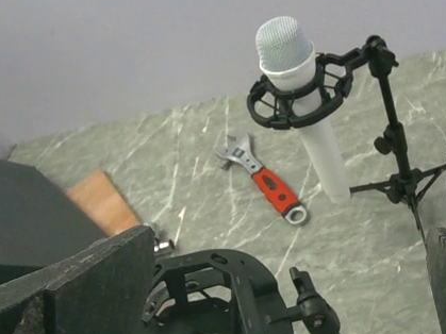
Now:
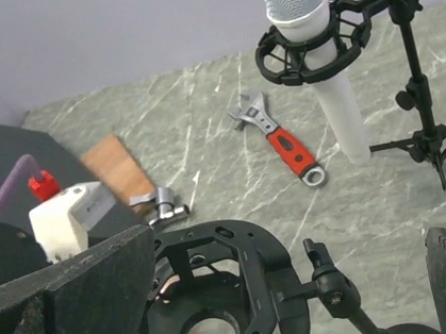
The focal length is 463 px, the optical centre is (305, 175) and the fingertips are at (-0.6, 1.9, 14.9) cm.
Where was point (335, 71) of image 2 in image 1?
[320, 118]
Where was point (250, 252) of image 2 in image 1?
[242, 277]
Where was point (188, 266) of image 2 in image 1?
[184, 290]
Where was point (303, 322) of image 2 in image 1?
out of view
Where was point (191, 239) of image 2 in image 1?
[189, 265]
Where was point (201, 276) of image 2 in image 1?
[194, 301]
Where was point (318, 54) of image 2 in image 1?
[305, 102]
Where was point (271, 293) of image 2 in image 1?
[260, 314]
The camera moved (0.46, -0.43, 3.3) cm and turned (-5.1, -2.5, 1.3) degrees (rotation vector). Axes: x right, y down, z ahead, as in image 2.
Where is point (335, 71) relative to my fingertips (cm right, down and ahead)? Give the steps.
Match in image 1: (320, 118)
Lens distortion: small
With the camera's turn undone = (320, 118) rotated by (5.1, 2.5, -1.3) degrees = (339, 75)
Shift in x = 339 - 335 = 4 px, too small to triangulate
Estimated depth ≈ 36.5 cm
Right of the camera = (x - centre x) × depth / focal length = (335 - 305) × 36.5 / 463 = 2.4 cm
Down from the camera = (y - centre y) × depth / focal length = (71 - 175) × 36.5 / 463 = -8.2 cm
From the fingertips = (right, down, depth) - fingertips = (2.4, -8.2, 36.5) - (-0.6, 1.9, 14.9) = (3.0, -10.1, 21.6) cm
Would the fingertips close on that exact spot? no
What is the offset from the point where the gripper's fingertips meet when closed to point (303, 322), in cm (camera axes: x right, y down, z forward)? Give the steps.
Match in image 1: out of view, so can't triangulate
Estimated depth ≈ 23.1 cm
Right of the camera = (x - centre x) × depth / focal length = (303 - 305) × 23.1 / 463 = -0.1 cm
Down from the camera = (y - centre y) × depth / focal length = (322 - 175) × 23.1 / 463 = 7.3 cm
From the fingertips = (right, down, depth) - fingertips = (-0.1, 7.3, 23.1) - (-0.6, 1.9, 14.9) = (0.5, 5.4, 8.2) cm
Would the fingertips close on that exact spot? no
